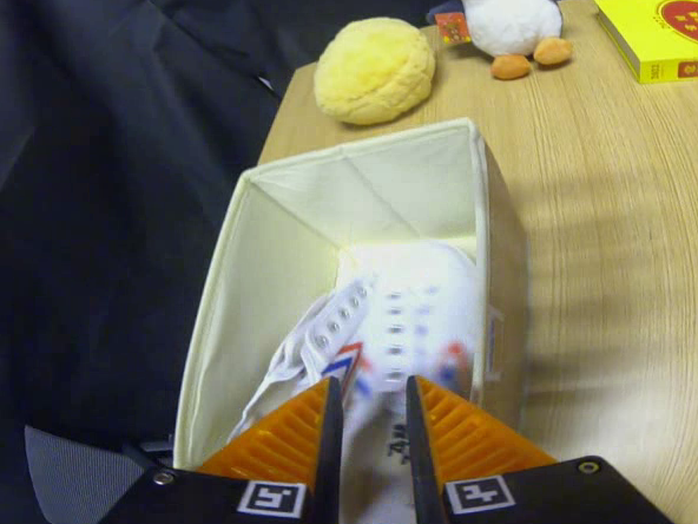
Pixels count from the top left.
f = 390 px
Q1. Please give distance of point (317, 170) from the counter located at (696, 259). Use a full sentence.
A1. The counter located at (696, 259) lies at a distance from point (317, 170) of about 32.7 centimetres.

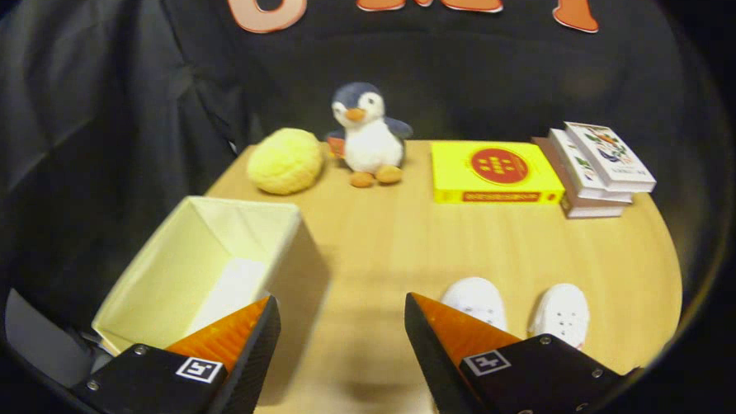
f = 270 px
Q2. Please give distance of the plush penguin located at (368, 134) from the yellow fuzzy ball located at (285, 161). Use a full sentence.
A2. The yellow fuzzy ball located at (285, 161) lies at a distance from the plush penguin located at (368, 134) of about 16.8 centimetres.

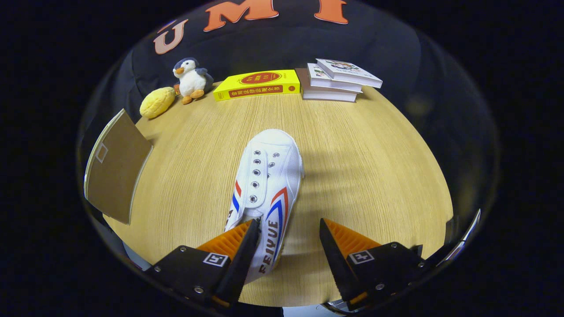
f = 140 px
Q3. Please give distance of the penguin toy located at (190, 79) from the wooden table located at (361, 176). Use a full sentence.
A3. The wooden table located at (361, 176) lies at a distance from the penguin toy located at (190, 79) of about 59.3 centimetres.

